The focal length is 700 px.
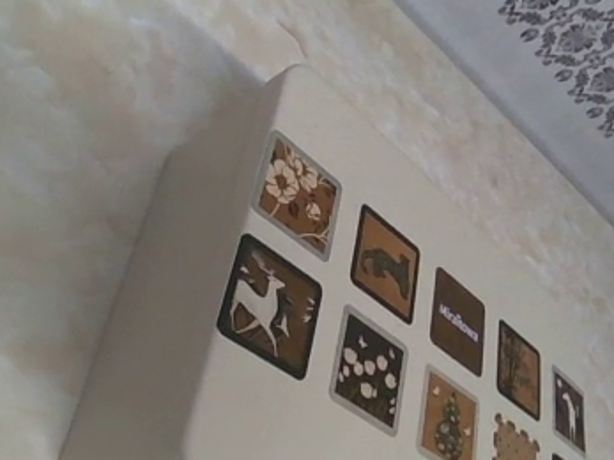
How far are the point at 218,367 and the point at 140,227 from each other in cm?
12.0

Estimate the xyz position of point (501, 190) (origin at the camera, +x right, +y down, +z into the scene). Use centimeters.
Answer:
(15.9, -3.2, 59.0)

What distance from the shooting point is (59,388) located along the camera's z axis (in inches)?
10.06

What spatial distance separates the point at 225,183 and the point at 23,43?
0.115 meters

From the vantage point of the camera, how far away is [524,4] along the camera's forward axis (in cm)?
60.1

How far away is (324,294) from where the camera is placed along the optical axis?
0.828ft

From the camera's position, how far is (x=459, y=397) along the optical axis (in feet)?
0.965

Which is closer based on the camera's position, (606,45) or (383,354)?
(383,354)

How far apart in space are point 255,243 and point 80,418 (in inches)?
3.75

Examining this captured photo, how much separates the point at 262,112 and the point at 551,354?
20.5cm

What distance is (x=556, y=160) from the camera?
738 mm

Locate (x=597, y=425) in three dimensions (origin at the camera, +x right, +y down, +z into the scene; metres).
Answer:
(0.242, 0.164, 0.586)

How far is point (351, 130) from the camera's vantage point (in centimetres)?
29.8

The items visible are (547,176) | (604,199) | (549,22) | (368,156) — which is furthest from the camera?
(604,199)

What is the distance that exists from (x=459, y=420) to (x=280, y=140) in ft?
0.448

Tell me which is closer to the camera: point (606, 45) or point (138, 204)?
point (138, 204)

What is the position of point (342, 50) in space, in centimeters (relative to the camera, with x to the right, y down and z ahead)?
(2.3, -11.9, 47.9)

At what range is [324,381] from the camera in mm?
238

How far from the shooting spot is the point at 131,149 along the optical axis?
32.0 cm

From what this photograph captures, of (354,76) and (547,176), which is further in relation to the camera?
(547,176)

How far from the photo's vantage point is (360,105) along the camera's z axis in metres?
0.474

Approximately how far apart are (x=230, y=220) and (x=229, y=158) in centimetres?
4.2

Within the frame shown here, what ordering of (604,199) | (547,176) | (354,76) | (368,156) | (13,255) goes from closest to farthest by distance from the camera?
(13,255) < (368,156) < (354,76) < (547,176) < (604,199)
